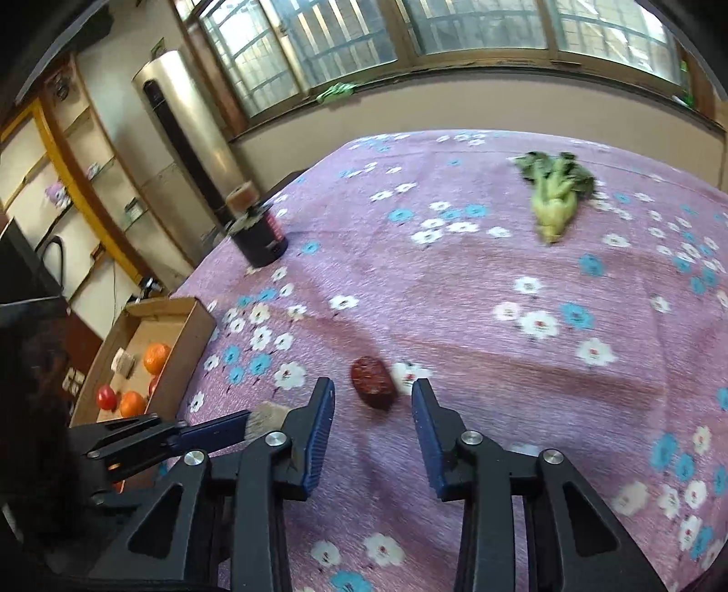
Q: Find the depth of the tall silver appliance. I need it in millimetres.
A: 1173 millimetres
Q: Edge to edge, how wide is the dark red wrinkled fruit, in millimetres?
A: 22 millimetres
Q: Checking: how far is the dark red wrinkled fruit at (371, 381) from the tall silver appliance at (182, 136), in millimetres?
A: 1913 millimetres
Q: please estimate depth for the dark red wrinkled fruit
I need it in millimetres.
A: 151 millimetres
Q: Longest visible extent of the dark red wrinkled fruit, in millimetres?
A: 34 millimetres
